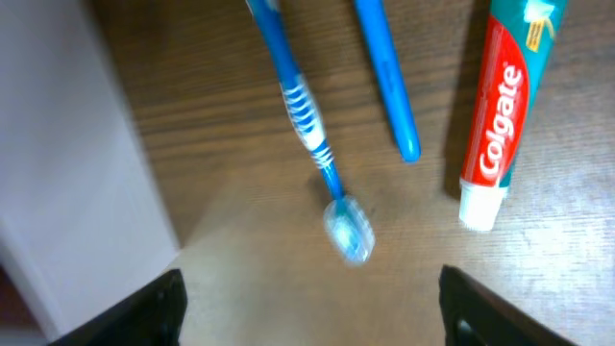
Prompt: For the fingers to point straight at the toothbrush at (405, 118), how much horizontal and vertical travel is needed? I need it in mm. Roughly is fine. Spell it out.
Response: Forty-nine millimetres right; thirty-one millimetres up

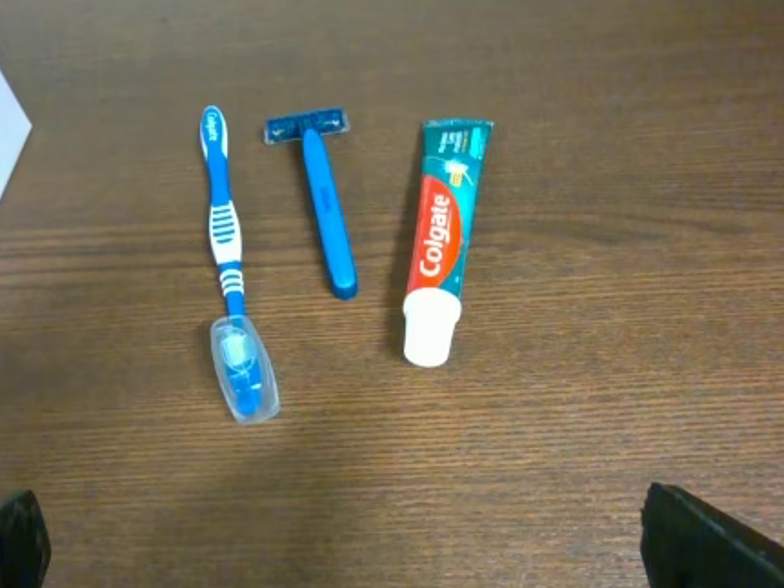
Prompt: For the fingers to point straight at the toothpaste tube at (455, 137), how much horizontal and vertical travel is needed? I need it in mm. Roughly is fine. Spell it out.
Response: Sixty millimetres right; twenty-eight millimetres up

